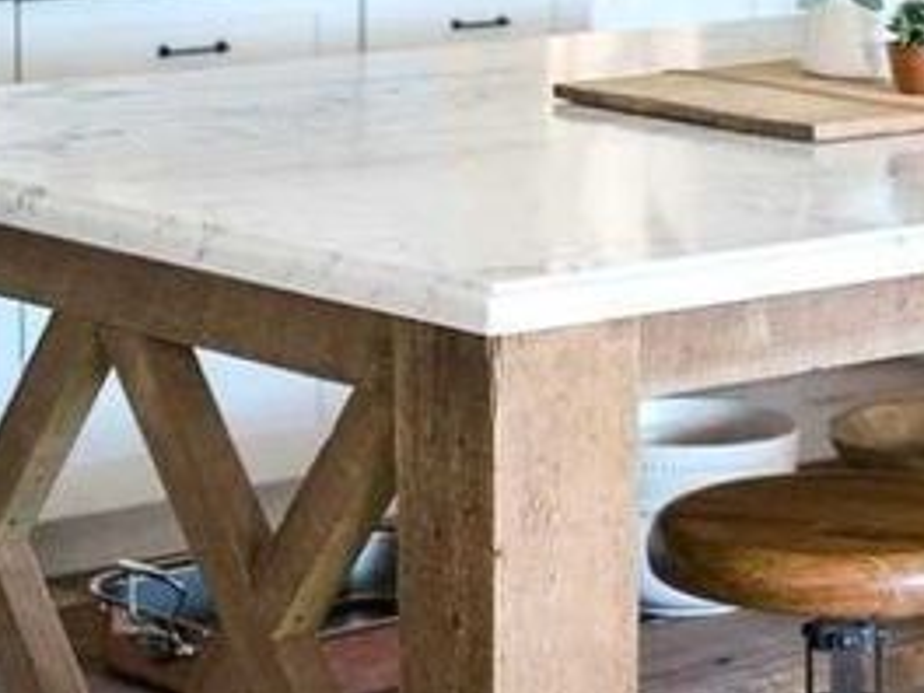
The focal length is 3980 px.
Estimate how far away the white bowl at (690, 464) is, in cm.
413.3
